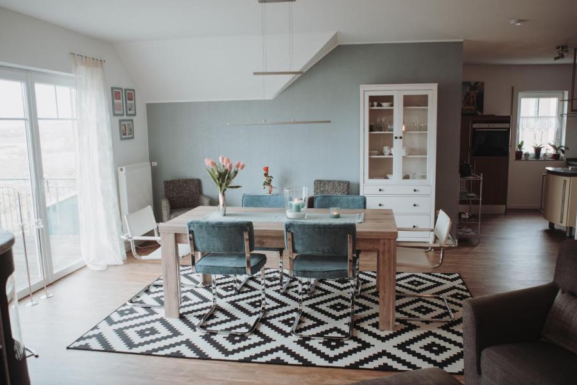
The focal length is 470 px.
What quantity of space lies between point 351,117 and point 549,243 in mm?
3059

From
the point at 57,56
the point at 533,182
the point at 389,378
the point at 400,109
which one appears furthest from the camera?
the point at 533,182

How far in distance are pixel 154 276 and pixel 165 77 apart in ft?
8.56

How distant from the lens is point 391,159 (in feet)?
18.7

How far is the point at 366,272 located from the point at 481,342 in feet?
8.27

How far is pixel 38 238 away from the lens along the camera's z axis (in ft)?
15.2

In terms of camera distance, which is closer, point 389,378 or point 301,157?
point 389,378

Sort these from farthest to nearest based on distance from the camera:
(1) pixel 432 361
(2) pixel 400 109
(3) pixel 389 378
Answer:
(2) pixel 400 109
(1) pixel 432 361
(3) pixel 389 378

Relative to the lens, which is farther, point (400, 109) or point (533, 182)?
point (533, 182)

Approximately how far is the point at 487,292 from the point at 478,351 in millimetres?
2105

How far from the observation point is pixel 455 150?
19.2ft

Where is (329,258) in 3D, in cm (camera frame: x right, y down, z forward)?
(32, 52, 367)

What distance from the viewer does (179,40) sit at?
5.57 meters

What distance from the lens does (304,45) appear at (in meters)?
5.44

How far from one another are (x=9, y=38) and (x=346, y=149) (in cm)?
380

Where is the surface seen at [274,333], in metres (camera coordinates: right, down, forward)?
(-0.11, 1.05, 3.49)

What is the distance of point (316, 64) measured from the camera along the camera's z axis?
5.93 m

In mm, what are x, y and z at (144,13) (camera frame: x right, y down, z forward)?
(-1296, -1607, 4246)

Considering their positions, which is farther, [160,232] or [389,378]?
[160,232]

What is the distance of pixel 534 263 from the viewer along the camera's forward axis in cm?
521

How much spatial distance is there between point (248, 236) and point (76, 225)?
283cm

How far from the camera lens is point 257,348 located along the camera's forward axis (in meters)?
3.27

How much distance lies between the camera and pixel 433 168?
18.2 ft
